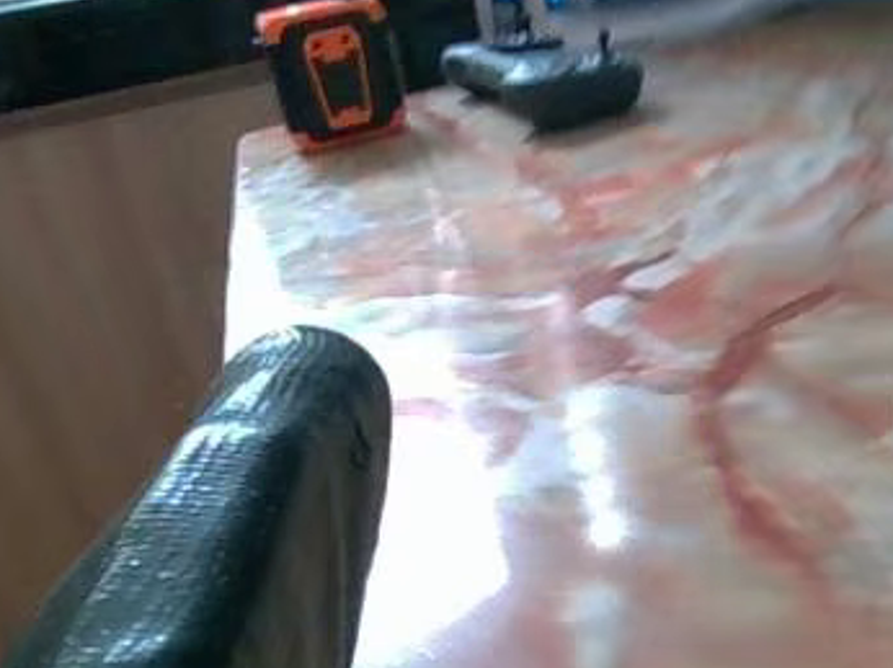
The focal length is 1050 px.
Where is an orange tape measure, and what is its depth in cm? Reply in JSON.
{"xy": [321, 65], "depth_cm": 63.5}
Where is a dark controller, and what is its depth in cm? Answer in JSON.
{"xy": [553, 81], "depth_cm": 61.0}
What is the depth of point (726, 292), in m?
0.368
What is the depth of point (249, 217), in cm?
53.0
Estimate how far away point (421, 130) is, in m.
0.653
